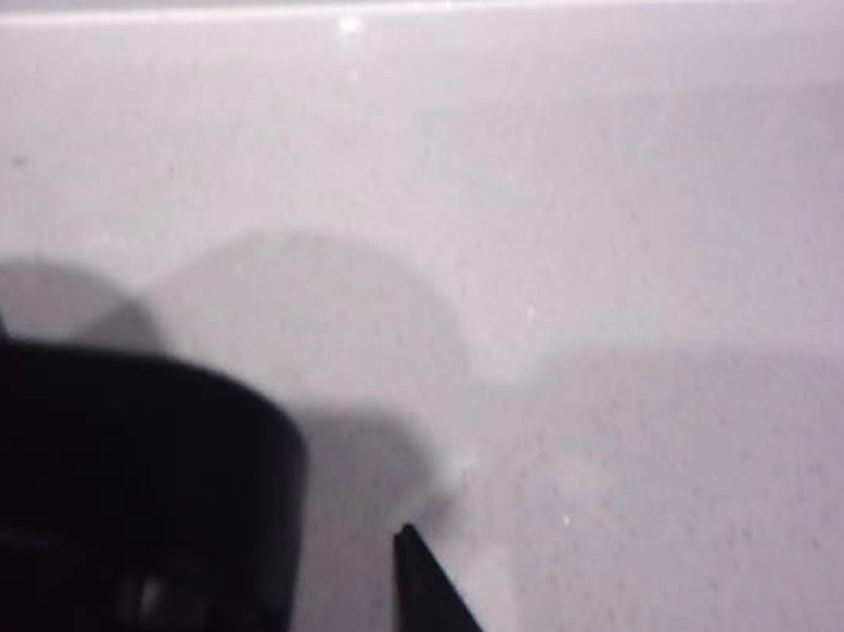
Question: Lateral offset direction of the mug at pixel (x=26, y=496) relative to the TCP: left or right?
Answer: left

